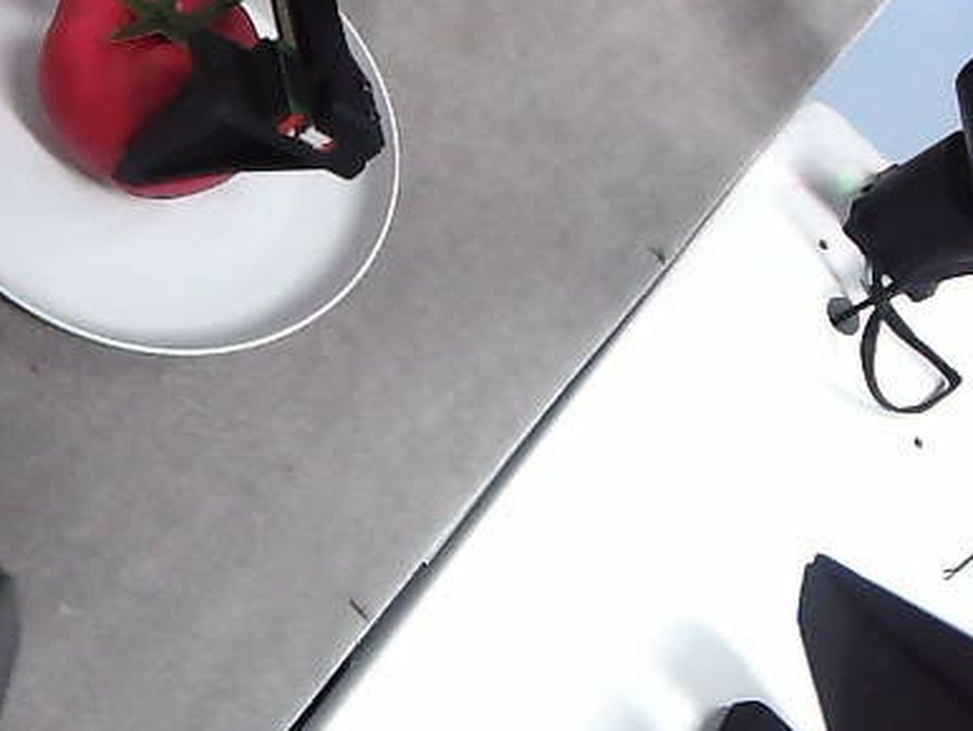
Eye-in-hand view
- Which way should the gripper drift, left or right, to bump into the plate at x=233, y=265?
(A) right
(B) left
- B
- Reading the photo right to left like a line of Arabic text, do you come to the plate at x=233, y=265 before or after the photo's centre?
(A) after
(B) before
- A
